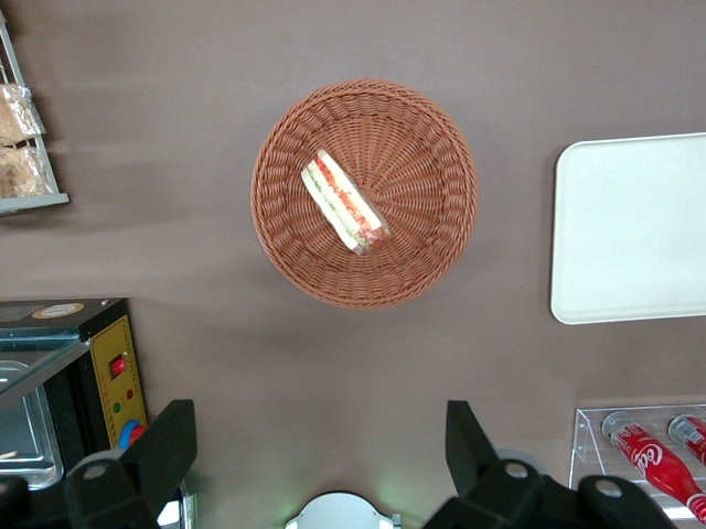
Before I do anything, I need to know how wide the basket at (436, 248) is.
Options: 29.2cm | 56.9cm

29.2cm

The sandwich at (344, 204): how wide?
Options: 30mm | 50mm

50mm

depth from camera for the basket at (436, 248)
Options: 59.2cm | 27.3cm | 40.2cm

59.2cm

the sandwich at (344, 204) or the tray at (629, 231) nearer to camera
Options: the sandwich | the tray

the sandwich

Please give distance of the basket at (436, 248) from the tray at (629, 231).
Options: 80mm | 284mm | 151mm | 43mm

284mm

